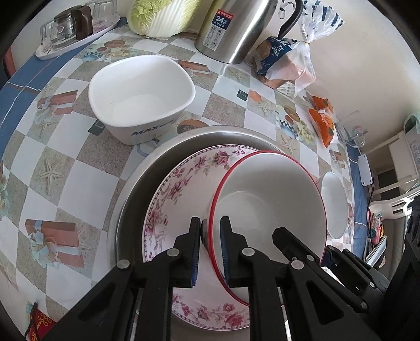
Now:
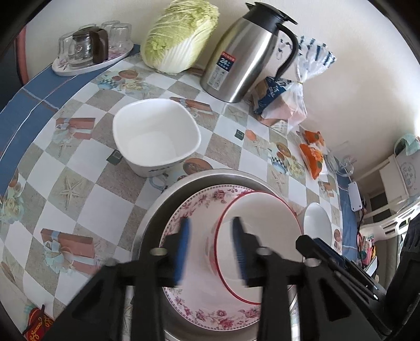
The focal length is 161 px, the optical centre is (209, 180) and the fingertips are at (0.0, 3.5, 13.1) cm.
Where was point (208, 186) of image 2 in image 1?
[206, 146]
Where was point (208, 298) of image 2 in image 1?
[212, 290]
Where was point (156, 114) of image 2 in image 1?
[143, 72]
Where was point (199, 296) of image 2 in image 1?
[202, 289]
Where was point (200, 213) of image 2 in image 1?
[198, 182]
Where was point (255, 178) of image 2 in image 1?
[264, 138]
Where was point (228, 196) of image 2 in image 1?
[233, 159]
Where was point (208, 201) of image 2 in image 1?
[208, 167]
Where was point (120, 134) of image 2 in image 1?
[97, 96]
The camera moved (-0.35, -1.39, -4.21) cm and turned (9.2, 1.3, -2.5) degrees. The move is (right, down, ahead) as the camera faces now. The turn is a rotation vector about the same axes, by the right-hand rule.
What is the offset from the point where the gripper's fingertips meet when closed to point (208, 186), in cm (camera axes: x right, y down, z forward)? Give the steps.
In image 1: (206, 146)
Lens distortion: small
With the camera's turn undone = (206, 146) rotated by (-9.2, -1.3, 2.5) degrees = (203, 172)
Disparity in y = 172 - 186 = -14 px
Pixels from centre = 172 - 180 = -8 px
Depth = (focal length * move down - pixels from centre * move ahead) / disparity = (161 * (-1.39) - (-8) * (-4.21)) / (-14) = (-223.79 - 33.68) / (-14) = -257.47 / (-14) = 18.4 cm
Right of the camera = (x - centre x) * depth / focal length = (208 - 209) * 18.4 / 161 = -0.1 cm
Down from the camera = (y - centre y) * depth / focal length = (186 - 180) * 18.4 / 161 = 0.7 cm
Offset = (right, down, depth) - fingertips = (-0.1, 0.7, 18.4) - (0.0, 3.5, 13.1) = (-0.1, -2.8, 5.3) cm
Would closing now pinch that exact spot? no
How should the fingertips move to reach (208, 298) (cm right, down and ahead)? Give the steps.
In image 1: (212, 290)
Lens distortion: too large to triangulate
Depth by eye ~ 15.0 cm
Right of the camera ~ -0.1 cm
Down from the camera ~ 13.6 cm
Offset = (right, down, depth) - fingertips = (-0.1, 13.6, 15.0) - (0.0, 3.5, 13.1) = (-0.1, 10.1, 1.9) cm
Would closing now pinch that exact spot? no
